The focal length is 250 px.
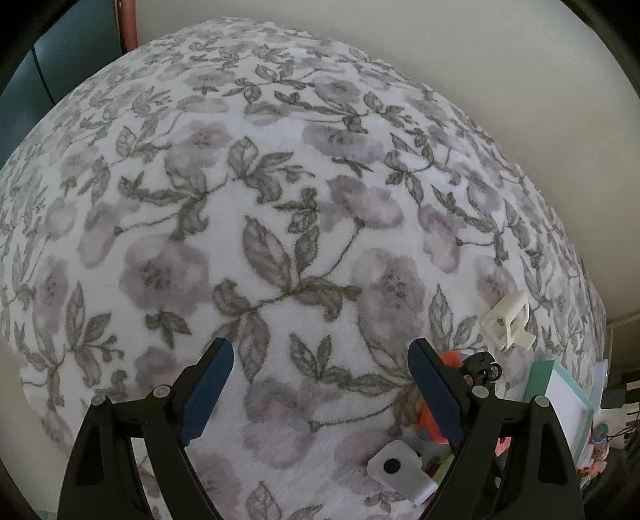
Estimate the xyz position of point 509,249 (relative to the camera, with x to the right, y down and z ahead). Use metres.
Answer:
(0.218, -0.029, 0.219)

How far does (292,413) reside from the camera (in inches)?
5.40

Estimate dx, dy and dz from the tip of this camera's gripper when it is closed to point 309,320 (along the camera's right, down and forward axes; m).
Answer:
(-0.006, -0.005, 0.027)

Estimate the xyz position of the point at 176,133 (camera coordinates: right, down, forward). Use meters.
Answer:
(-0.139, -0.138, 0.181)

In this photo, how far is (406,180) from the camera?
21.2cm

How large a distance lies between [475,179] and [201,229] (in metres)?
0.291

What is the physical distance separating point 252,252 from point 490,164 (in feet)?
1.122

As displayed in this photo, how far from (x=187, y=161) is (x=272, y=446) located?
228 millimetres

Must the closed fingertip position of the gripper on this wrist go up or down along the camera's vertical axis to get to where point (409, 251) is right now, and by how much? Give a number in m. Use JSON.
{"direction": "up", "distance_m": 0.054}

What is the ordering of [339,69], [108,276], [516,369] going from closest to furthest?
[108,276] < [516,369] < [339,69]

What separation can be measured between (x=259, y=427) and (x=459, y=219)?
0.247 m

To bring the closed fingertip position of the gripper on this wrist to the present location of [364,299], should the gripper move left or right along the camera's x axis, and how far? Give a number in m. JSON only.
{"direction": "right", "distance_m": 0.032}

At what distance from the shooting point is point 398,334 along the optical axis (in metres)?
0.166

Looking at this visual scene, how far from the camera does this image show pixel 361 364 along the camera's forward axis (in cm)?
15.5

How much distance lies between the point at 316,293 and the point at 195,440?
0.132 metres

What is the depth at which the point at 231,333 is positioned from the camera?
144 mm

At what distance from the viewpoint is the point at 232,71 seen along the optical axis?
22.8 centimetres

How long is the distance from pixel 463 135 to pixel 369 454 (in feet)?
1.317

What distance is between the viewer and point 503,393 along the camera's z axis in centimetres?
16.8

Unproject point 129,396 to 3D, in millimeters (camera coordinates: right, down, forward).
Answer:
(-130, 83, 115)

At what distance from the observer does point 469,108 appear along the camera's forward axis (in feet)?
0.993

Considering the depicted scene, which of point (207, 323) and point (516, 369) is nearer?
point (207, 323)

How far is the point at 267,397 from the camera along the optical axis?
13.7 centimetres

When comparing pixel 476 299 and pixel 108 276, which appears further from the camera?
pixel 476 299

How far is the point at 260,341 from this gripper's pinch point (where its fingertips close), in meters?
0.041

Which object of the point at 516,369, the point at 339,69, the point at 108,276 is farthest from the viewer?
the point at 339,69

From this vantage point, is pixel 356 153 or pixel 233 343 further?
pixel 356 153
